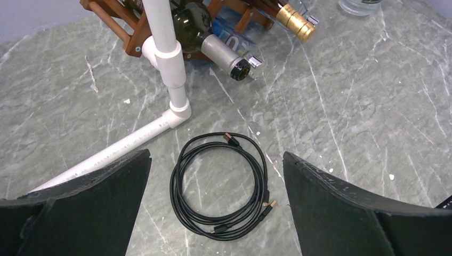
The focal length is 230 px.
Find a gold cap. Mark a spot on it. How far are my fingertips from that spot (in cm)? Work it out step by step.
Where the fingertips would meet: pixel (215, 156), depth ≈ 14.9 cm
Gold cap: pixel (291, 18), depth ≈ 36.8 cm
Ahead = object depth - fingertip depth = 36.8 - 14.9 = 21.9 cm
Right of the fingertips ≈ 11.2 cm
Down from the fingertips ≈ -19.5 cm
Total distance = sqrt(ahead^2 + right^2 + down^2) = sqrt(21.9^2 + 11.2^2 + (-19.5)^2) = 31.4 cm
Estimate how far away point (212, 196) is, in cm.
37.7
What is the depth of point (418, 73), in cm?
49.7
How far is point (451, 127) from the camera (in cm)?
44.4
